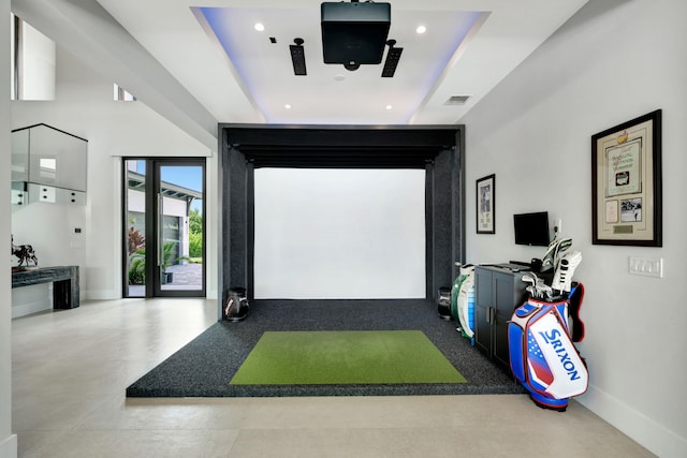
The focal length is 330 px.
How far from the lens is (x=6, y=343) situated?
191 centimetres

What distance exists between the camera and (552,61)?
115 inches

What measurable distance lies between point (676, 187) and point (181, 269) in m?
7.25

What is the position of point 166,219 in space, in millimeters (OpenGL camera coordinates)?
(-3576, 196, -6641)

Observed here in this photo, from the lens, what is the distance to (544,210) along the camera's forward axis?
3.08 metres

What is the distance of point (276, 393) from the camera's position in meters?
2.74

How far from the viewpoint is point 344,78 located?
4.02 metres

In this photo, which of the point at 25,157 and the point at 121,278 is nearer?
the point at 25,157

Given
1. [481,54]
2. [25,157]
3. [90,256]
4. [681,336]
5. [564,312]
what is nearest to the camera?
[681,336]

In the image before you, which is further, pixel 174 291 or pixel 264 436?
pixel 174 291

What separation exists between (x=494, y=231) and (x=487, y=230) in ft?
0.54

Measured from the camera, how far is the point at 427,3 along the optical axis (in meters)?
2.36

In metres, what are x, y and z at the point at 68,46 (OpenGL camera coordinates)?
(-2.18, 1.45, -2.60)

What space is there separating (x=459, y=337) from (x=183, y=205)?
5.71m

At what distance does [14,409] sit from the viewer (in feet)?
8.28

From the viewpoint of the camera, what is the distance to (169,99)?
3.51m

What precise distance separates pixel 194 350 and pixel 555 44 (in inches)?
182

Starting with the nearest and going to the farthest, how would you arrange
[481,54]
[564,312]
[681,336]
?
[681,336] → [564,312] → [481,54]

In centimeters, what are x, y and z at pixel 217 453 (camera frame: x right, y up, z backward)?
(-80, -142, -208)

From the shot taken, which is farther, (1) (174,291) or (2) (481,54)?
(1) (174,291)

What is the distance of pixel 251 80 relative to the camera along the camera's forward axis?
4.09 meters

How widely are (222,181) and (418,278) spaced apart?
3.85 meters

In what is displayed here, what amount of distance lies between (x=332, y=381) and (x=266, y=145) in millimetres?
3481
